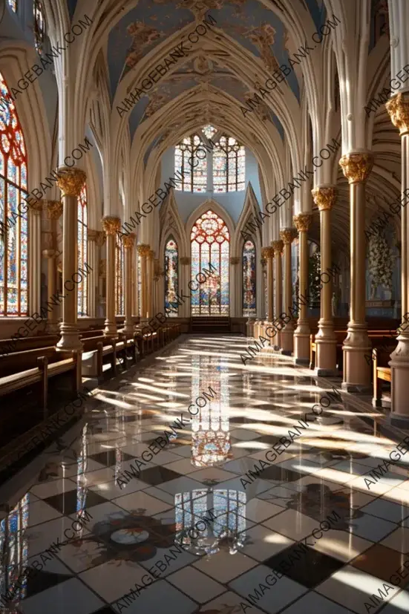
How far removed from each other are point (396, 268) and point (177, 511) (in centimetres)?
2321

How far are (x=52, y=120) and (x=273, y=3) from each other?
26.8 ft

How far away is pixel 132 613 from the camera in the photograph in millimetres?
2444

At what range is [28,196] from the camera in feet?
54.6

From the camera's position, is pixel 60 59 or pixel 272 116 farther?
pixel 272 116

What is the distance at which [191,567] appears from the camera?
2.88 m

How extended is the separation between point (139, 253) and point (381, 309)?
519 inches

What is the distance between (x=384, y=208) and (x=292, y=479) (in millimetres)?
23955

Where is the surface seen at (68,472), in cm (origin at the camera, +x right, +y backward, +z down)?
(-133, -468, 163)

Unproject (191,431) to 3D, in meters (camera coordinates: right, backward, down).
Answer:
(-0.17, -6.28, 1.64)

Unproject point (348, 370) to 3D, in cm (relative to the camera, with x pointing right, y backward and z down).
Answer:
(287, -951, 126)

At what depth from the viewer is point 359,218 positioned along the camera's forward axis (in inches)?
388

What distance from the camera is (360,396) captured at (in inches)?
350

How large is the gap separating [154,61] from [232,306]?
21.0 meters

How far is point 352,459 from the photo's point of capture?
5.11 metres

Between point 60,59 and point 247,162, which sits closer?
point 60,59

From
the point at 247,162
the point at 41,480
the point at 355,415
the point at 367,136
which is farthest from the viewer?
the point at 247,162

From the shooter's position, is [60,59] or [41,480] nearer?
[41,480]

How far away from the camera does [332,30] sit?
35.3ft

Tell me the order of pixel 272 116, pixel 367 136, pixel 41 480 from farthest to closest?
pixel 272 116, pixel 367 136, pixel 41 480

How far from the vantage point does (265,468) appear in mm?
4764

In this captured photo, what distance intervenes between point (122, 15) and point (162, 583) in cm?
1401

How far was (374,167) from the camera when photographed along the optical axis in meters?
22.8
